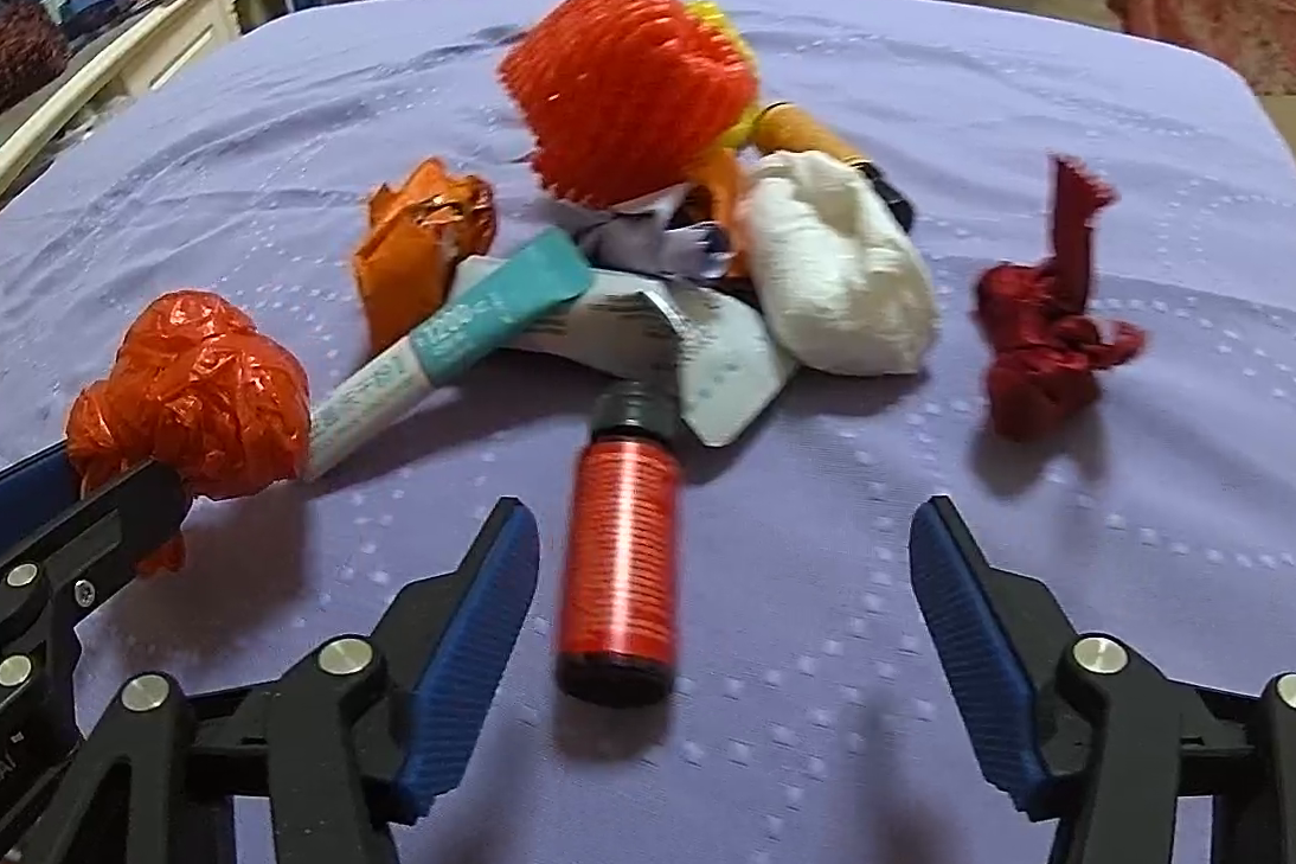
With x set to the white wad's center column, would img[:, :x] contain the orange wrapper's center? yes
Listing them left to right as the camera sees them, which should I name first, the teal tube or the white wad? the teal tube
Nudging the orange wrapper so it sits further from the image's vertical centre line means moving it which way, right or left? left
